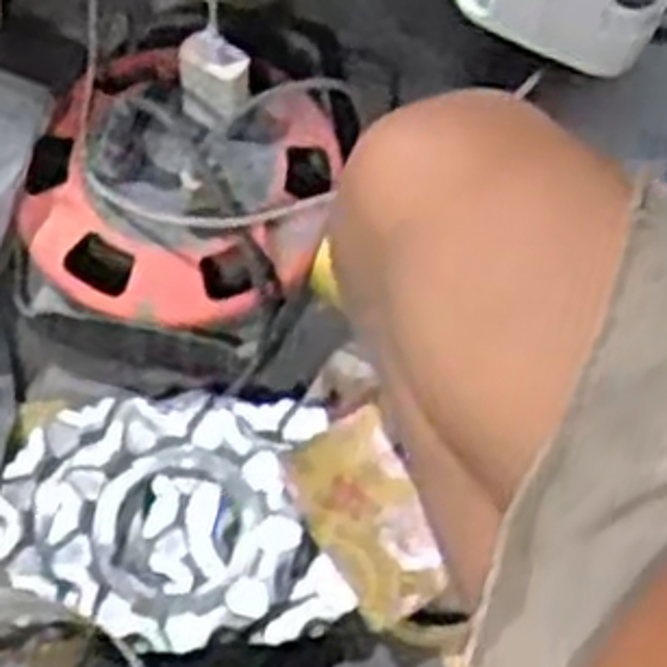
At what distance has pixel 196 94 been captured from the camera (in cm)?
89.3

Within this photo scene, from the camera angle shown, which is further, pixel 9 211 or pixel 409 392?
pixel 9 211

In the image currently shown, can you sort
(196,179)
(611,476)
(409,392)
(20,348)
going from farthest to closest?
1. (20,348)
2. (196,179)
3. (409,392)
4. (611,476)

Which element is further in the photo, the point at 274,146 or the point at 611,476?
the point at 274,146

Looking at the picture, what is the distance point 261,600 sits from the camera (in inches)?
32.56

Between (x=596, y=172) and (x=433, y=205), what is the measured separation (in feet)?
0.229

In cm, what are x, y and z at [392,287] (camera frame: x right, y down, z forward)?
(2.2, -1.8, 56.2)

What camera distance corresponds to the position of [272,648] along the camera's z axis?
836mm

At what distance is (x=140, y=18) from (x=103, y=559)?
408mm

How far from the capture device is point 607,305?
53.9cm

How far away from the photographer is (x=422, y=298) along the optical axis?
54.7 cm

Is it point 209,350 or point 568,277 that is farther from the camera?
point 209,350

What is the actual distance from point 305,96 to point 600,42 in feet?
0.854

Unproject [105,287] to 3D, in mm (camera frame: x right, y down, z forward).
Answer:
(-137, -28, 885)

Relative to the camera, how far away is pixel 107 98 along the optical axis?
92.7 cm

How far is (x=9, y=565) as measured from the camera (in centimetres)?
86.2

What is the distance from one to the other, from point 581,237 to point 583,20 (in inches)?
5.80

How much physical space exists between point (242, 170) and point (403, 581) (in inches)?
10.58

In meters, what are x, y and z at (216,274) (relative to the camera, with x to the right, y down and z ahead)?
(-0.071, -0.036, 0.894)

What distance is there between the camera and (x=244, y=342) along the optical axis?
0.880m

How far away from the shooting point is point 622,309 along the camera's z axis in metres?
0.538

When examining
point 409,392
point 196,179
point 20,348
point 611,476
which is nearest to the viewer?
point 611,476

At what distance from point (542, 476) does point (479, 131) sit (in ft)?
0.440
